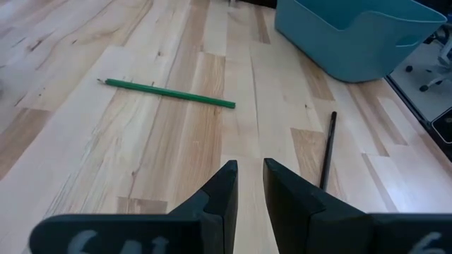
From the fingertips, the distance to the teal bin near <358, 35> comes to 33.3 cm.
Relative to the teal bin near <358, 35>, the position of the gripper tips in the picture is lower.
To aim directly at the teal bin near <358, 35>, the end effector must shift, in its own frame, up.
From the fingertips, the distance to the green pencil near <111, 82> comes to 24.5 cm.
